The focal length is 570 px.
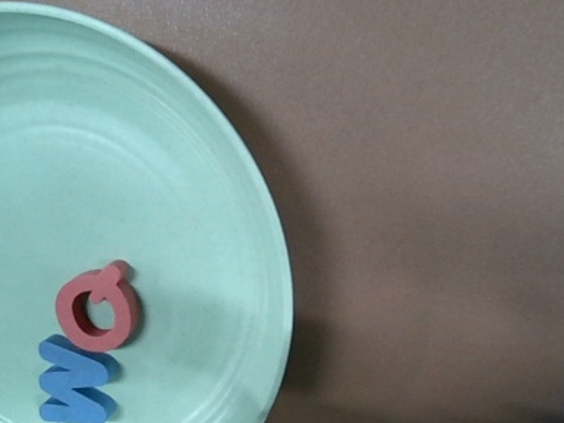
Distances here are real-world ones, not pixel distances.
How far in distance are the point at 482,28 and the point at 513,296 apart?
0.091 meters

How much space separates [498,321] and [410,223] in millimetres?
48

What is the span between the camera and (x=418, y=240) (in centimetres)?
20.4

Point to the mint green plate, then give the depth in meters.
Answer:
(221, 192), 0.206 meters

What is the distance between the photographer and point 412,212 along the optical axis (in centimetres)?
20.3

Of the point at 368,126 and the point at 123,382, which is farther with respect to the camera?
the point at 123,382

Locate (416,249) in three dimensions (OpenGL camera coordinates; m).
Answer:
(0.048, -0.014, -0.204)

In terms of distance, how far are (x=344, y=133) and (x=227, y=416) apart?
113 mm

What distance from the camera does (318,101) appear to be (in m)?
0.203

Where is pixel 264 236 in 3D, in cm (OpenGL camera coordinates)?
(-0.6, -0.9, -19.3)

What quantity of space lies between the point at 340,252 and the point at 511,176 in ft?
0.209

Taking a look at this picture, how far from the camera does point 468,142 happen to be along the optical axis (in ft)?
0.644

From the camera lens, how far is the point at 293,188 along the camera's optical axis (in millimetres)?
209

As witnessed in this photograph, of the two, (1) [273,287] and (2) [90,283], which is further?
(2) [90,283]

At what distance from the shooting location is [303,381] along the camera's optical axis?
0.721 feet

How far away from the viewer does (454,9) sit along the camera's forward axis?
0.191 metres

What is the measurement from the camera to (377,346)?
0.212 metres
